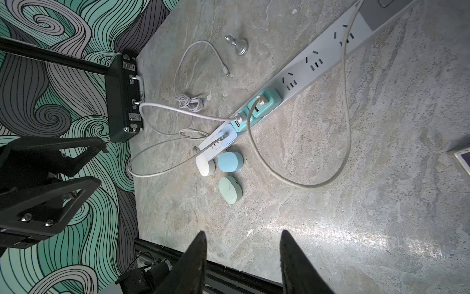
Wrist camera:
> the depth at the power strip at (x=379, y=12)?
20.2 cm
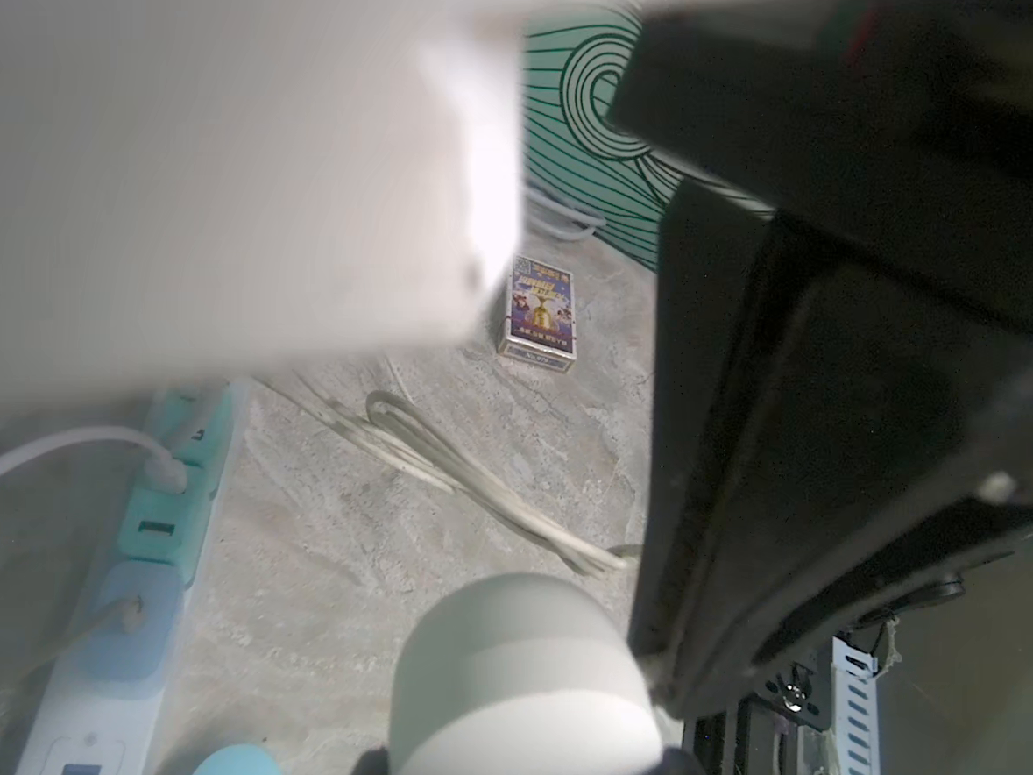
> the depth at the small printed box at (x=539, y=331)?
45.3 cm
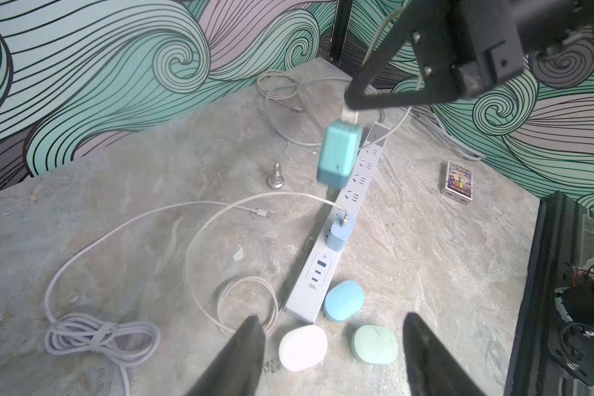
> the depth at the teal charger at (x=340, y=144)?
17.7 cm
